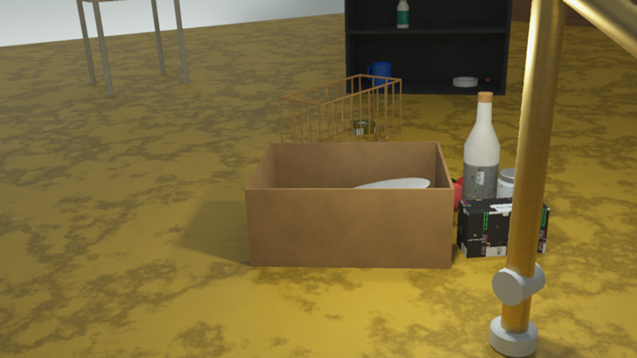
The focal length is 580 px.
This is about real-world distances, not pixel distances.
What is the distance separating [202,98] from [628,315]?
2076mm

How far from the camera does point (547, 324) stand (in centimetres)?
96.9

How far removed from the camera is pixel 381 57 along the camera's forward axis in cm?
281.9

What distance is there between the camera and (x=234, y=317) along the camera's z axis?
1.02 metres

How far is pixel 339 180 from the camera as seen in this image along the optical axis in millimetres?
1420

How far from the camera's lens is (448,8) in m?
2.67

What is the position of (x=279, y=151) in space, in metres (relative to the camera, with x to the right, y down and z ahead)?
(-0.094, -0.066, 1.408)

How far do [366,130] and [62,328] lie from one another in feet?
4.14

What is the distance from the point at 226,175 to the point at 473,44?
1.53m

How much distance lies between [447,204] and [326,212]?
0.23 metres

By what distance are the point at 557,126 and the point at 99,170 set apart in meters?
1.53

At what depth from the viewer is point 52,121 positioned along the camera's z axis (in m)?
2.37

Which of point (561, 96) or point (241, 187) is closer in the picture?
point (241, 187)

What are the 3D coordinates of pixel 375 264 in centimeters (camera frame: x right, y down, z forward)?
(11.3, 17.1, 116.3)

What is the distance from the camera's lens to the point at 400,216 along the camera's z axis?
1120mm

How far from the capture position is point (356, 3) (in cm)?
271.2

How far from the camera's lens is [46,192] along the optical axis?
1.62 metres

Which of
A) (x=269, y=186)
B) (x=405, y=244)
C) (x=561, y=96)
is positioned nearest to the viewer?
(x=405, y=244)

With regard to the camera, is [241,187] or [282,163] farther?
[241,187]

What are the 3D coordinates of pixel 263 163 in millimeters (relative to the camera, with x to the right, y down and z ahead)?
(-122, -34, 1288)

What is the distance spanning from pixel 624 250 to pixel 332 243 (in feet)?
1.97

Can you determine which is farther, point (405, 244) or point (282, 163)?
point (282, 163)

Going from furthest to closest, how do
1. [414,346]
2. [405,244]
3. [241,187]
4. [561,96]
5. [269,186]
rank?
[561,96] > [241,187] > [269,186] > [405,244] > [414,346]
